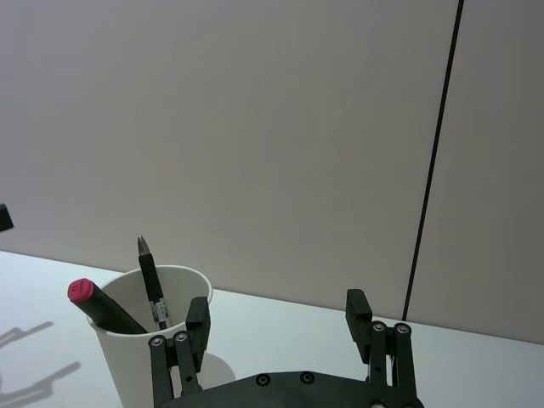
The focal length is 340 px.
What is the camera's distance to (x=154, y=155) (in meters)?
0.41

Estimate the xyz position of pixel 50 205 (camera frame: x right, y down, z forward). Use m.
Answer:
(-0.319, 0.001, 0.481)

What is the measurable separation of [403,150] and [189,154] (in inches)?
9.30

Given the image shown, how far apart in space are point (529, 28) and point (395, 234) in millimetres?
212

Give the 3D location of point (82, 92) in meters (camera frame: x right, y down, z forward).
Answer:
(-0.229, -0.136, 0.402)

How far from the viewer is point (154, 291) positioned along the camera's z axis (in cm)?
26.6

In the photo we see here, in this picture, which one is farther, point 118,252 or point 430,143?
point 118,252

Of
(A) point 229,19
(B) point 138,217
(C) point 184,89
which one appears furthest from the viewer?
(B) point 138,217

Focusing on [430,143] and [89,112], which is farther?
[89,112]

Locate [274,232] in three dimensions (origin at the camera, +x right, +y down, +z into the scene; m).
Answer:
(0.004, 0.034, 0.402)

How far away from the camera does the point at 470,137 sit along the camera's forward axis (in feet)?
1.02

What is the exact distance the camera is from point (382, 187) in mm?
349

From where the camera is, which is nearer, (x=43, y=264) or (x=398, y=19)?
(x=398, y=19)

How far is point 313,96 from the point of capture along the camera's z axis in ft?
1.10

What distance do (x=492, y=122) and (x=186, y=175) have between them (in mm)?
323

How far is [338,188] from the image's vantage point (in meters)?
0.36

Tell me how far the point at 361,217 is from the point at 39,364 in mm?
376

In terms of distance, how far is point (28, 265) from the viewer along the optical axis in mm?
491

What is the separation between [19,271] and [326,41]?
512mm

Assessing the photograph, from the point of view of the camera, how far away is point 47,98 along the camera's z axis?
41.8cm

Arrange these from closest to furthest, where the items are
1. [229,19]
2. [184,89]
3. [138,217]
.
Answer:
[229,19]
[184,89]
[138,217]

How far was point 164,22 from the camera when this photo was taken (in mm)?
347

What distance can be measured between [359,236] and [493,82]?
19.2 cm
